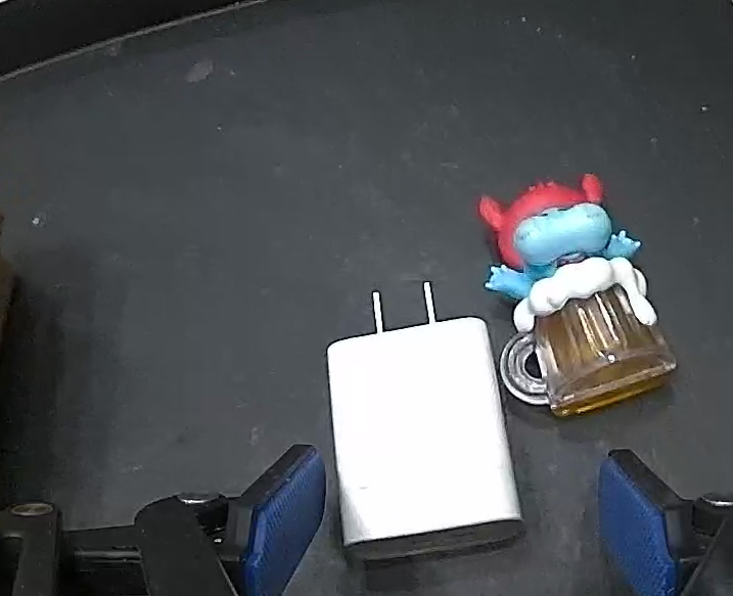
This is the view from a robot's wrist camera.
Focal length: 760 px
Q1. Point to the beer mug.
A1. <577, 310>

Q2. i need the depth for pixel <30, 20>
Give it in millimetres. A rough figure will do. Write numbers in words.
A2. Two hundred sixty-four millimetres

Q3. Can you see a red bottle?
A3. No

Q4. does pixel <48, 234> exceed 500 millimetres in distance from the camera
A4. No

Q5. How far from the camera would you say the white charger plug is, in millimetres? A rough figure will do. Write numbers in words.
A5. One hundred fifty-four millimetres

